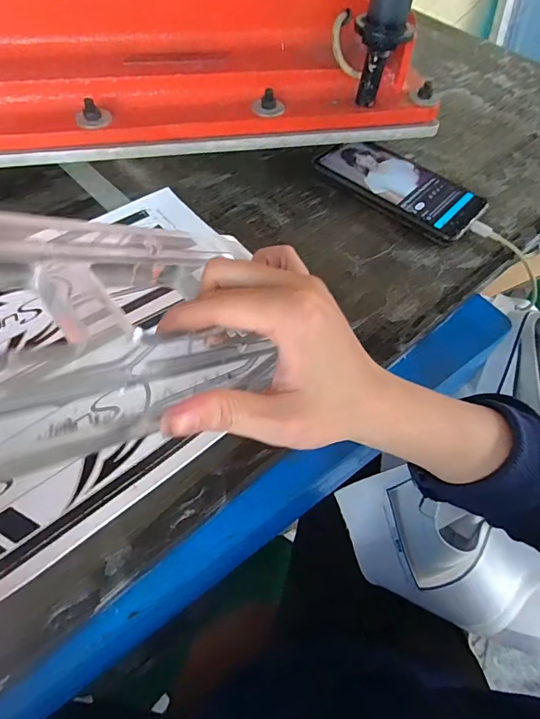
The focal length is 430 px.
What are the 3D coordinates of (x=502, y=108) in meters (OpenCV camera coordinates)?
(0.289, -0.313, 0.527)

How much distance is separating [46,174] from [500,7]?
5.493 feet

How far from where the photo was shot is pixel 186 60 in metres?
0.381

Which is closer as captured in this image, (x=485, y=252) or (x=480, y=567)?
(x=485, y=252)

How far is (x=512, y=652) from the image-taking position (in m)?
0.848

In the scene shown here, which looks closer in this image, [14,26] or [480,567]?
[14,26]

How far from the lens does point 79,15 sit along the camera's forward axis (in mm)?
367

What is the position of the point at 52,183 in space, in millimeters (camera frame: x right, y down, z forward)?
(-208, -169, 409)

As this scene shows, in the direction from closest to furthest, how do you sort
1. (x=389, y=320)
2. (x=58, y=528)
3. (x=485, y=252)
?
(x=58, y=528), (x=389, y=320), (x=485, y=252)

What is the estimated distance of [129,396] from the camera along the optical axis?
0.928 ft

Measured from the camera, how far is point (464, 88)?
1.806 feet

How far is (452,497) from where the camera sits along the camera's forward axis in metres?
0.294

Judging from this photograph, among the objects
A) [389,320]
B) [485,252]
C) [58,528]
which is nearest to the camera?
[58,528]

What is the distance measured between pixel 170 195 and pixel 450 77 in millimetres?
430

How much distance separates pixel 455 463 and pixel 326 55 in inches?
14.80

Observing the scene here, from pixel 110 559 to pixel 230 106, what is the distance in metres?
0.367

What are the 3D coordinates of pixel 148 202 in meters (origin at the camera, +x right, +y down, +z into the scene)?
(-0.114, -0.147, 0.401)

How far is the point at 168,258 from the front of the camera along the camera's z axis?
0.287 m

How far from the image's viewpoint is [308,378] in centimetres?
20.3

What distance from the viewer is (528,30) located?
147.3 cm

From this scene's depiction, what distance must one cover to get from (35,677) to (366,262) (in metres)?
0.354

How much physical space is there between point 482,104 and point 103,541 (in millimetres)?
626

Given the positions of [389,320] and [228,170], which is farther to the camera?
[228,170]
